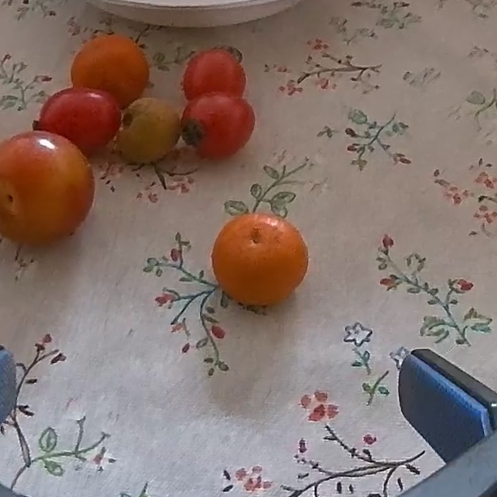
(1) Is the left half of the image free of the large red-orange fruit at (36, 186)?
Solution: No
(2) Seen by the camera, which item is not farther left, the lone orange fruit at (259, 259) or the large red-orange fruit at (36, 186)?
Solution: The lone orange fruit
